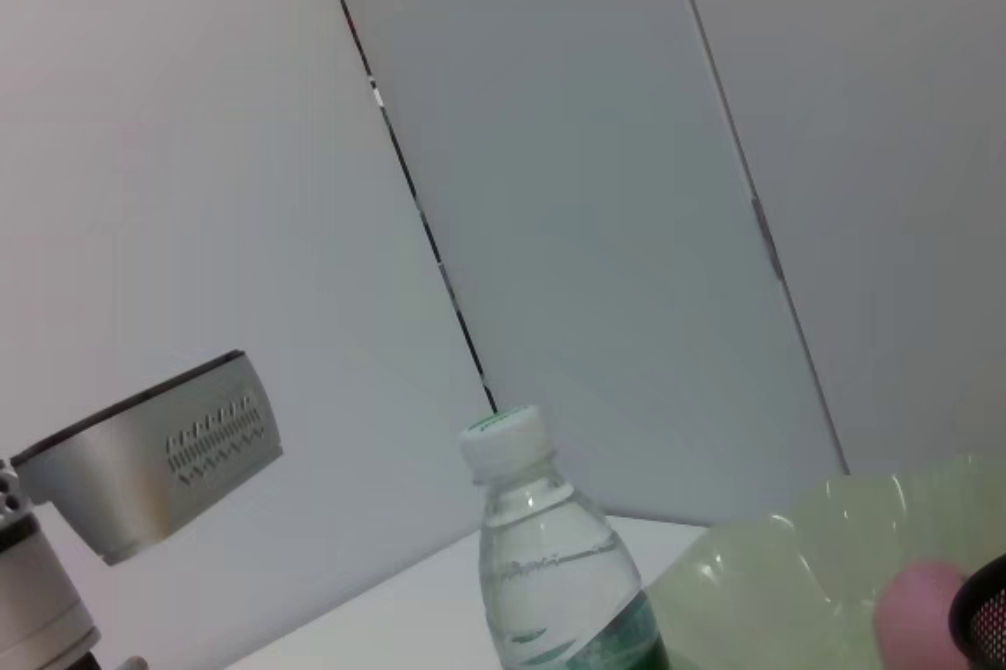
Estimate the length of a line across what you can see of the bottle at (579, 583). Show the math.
Real span ≈ 5.8 cm
Edges: (487, 617), (634, 563)
Span in the image = √((634 - 487)² + (617 - 563)²) = 157 px
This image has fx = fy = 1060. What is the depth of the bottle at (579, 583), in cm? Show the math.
Distance = focal length · real span / span in the image = 1060 · 5.8 / 157 = 39.2 cm
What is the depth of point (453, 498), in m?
0.92
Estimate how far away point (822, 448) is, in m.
0.62
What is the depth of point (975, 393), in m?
0.52
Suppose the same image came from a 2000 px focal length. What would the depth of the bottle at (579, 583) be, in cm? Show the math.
Distance = focal length · real span / span in the image = 2000 · 5.8 / 157 = 73.9 cm
